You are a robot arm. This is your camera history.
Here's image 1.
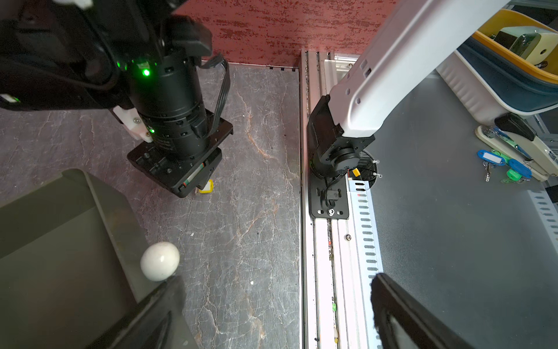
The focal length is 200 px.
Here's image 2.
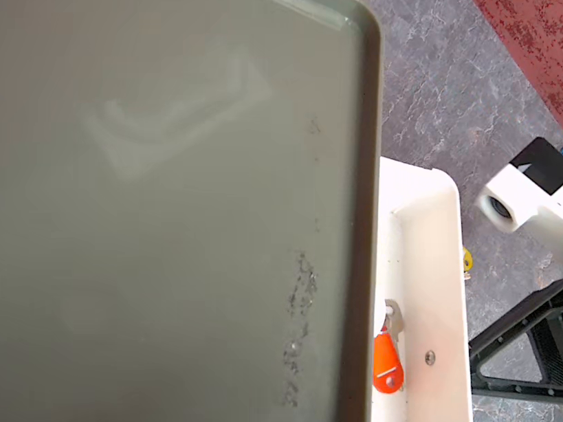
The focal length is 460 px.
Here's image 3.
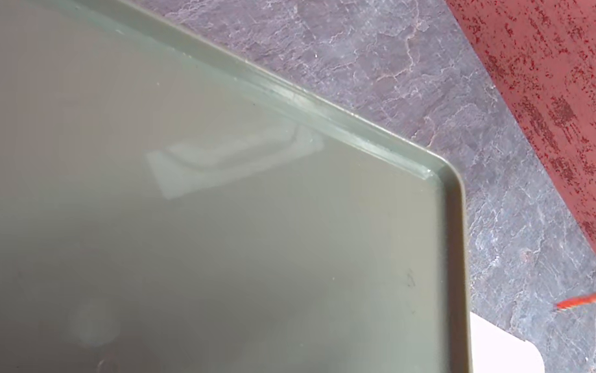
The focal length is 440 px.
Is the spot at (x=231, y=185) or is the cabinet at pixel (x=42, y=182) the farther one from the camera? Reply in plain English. The spot at (x=231, y=185) is further.
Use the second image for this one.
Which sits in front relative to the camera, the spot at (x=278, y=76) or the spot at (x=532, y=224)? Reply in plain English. That would be the spot at (x=278, y=76).
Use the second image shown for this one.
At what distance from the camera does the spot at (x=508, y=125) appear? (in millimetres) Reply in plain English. Around 551 mm.
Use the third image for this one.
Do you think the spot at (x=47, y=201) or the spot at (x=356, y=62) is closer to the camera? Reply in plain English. That's the spot at (x=47, y=201).
